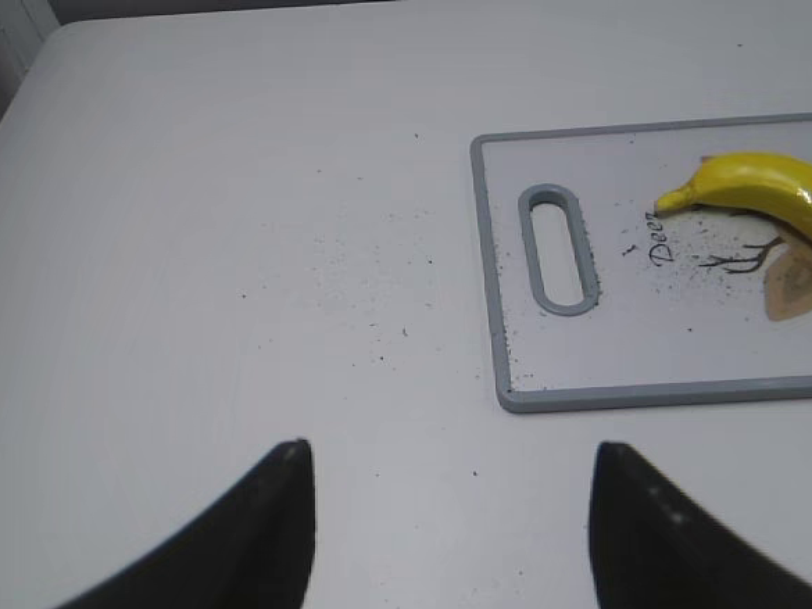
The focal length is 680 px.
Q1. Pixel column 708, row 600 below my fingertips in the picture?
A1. Yes.

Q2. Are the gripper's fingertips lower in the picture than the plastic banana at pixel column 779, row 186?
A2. Yes.

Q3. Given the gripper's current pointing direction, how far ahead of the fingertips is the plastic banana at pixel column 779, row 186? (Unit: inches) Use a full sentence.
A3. In the pointing direction, the distance still to close between the jaws and the plastic banana at pixel column 779, row 186 is 12.5 in.

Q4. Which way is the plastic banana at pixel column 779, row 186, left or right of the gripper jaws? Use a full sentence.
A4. To reach the plastic banana at pixel column 779, row 186, the hand has to go right.

